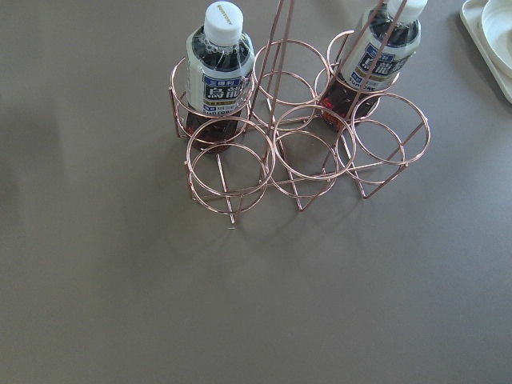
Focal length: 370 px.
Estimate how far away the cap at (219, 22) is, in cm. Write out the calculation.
Physical span ≈ 2.9 cm
Edge pixels: (205, 21), (241, 25)
Span in pixels = √((241 − 205)² + (25 − 21)²) = 36 px
Depth = focal length × physical span / span in pixels = 370 × 2.9 / 36 = 29.8 cm
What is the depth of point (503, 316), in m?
0.453
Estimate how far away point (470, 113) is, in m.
0.558
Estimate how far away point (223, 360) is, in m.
0.401
